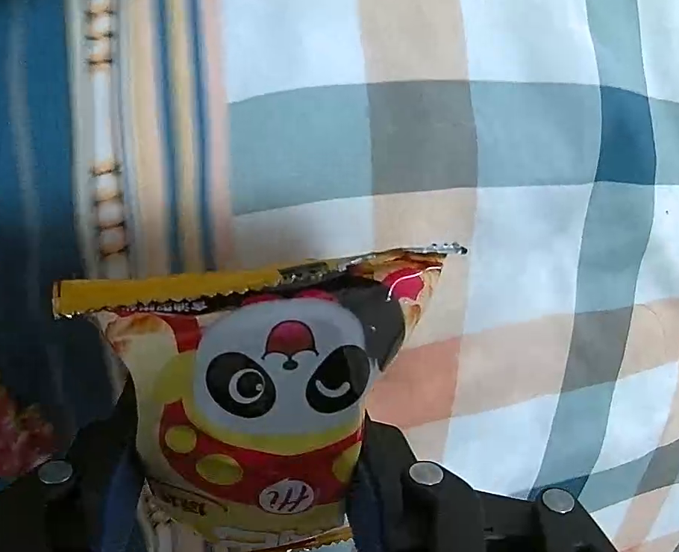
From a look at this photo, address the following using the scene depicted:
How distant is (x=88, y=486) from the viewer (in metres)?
0.066

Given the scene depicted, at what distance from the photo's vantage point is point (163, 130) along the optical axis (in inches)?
3.80

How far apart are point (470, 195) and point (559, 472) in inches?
4.17

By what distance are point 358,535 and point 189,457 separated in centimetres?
3.6

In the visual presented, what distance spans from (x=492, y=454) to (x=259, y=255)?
0.096 m

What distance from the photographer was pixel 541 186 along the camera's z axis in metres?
0.113

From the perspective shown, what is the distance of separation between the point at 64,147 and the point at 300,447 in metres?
0.087

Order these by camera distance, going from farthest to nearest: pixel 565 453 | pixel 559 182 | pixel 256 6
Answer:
1. pixel 565 453
2. pixel 559 182
3. pixel 256 6

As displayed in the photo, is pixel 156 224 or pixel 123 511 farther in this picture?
pixel 156 224

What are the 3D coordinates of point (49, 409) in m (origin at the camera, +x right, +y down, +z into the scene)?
(-0.081, 0.040, 0.110)

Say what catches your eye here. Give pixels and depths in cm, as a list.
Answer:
- yellow panda snack bag (264,394): 7.5 cm
- plaid blanket (541,57): 10.4 cm

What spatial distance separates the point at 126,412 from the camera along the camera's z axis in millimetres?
87

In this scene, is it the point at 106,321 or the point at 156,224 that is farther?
the point at 156,224

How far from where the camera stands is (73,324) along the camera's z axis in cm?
10.5

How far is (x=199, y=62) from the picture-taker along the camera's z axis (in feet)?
0.308

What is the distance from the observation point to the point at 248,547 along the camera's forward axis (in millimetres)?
89

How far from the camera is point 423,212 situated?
110mm

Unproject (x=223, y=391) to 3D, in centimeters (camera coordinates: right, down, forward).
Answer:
(-1.9, 2.0, 7.4)
